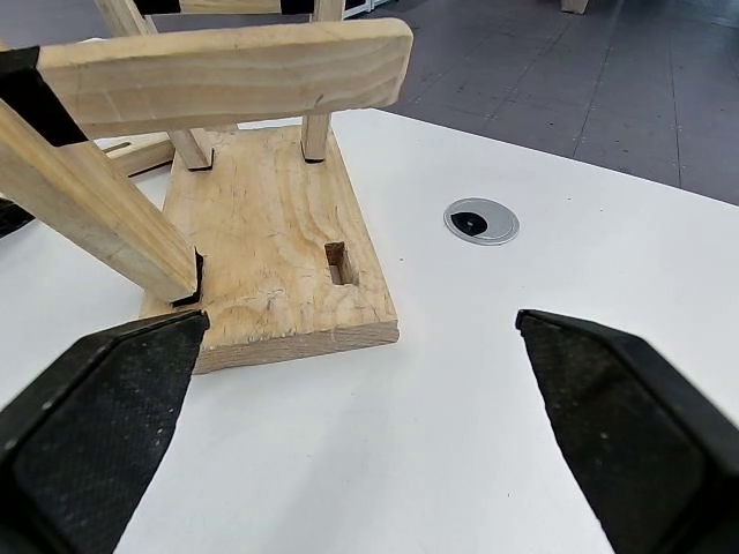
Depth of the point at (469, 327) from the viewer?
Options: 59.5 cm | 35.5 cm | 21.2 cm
21.2 cm
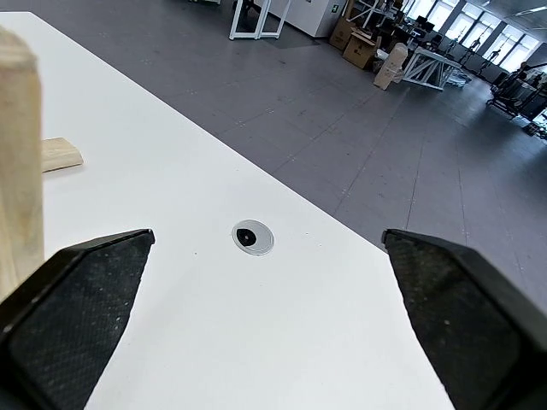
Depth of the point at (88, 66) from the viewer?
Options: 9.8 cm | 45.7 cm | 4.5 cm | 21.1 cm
45.7 cm
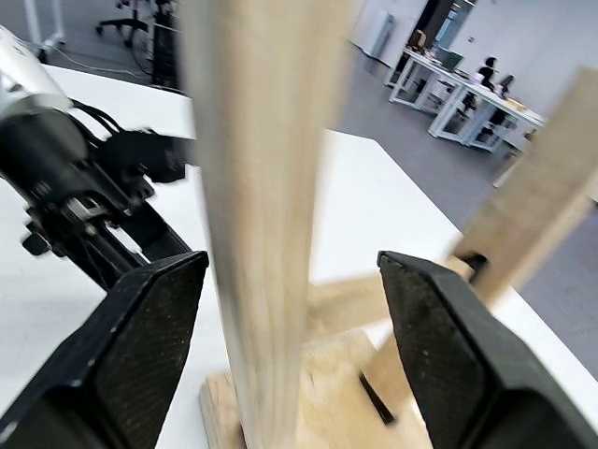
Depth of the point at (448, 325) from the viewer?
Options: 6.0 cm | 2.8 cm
6.0 cm
